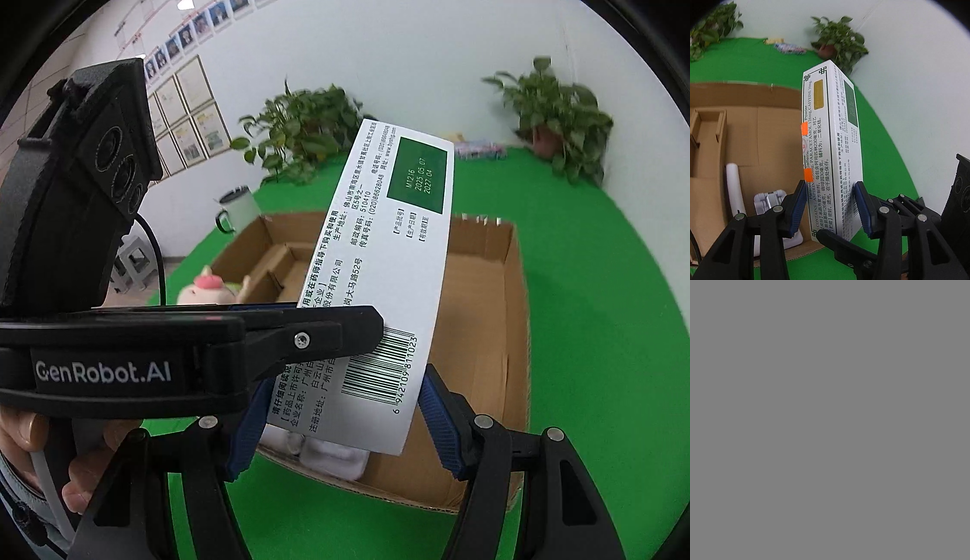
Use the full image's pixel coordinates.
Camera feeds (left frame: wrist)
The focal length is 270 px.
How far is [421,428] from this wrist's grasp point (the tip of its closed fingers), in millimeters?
195

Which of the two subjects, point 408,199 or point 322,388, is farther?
point 408,199

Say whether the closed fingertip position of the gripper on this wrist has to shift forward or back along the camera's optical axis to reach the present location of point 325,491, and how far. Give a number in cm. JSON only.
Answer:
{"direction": "forward", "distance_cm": 11.1}

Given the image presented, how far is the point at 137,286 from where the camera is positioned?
2611mm

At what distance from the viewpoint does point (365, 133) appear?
14.3 cm

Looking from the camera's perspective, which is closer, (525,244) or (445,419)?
(445,419)

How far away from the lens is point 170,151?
1586 millimetres

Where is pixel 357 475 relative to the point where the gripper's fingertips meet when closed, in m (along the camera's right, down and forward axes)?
(0.009, 0.150, 0.107)

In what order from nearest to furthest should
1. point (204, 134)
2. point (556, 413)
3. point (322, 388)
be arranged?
1. point (322, 388)
2. point (556, 413)
3. point (204, 134)

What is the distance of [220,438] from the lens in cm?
6.6

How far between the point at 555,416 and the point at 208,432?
1.166 feet

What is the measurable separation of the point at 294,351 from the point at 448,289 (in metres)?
0.355

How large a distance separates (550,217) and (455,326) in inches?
17.25

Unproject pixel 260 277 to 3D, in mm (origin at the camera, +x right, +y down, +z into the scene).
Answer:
(-144, -35, 424)

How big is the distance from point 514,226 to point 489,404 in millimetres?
268

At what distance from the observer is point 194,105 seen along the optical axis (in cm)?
122.0

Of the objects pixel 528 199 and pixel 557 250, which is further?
pixel 528 199

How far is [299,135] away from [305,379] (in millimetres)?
1107

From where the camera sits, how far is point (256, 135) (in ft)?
3.858

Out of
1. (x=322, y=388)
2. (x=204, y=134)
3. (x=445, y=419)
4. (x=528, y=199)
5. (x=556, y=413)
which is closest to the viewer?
(x=445, y=419)

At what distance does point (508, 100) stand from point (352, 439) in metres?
1.267

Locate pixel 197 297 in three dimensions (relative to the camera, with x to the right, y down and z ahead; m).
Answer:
(-0.227, -0.002, 0.356)

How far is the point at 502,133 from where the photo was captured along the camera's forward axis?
868mm

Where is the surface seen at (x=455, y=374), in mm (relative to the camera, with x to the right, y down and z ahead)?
(133, 95, 300)

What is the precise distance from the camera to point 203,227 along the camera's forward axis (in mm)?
2157

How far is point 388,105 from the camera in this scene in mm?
982

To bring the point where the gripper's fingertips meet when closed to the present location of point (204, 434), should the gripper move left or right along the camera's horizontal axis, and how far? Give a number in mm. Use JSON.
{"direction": "left", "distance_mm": 44}
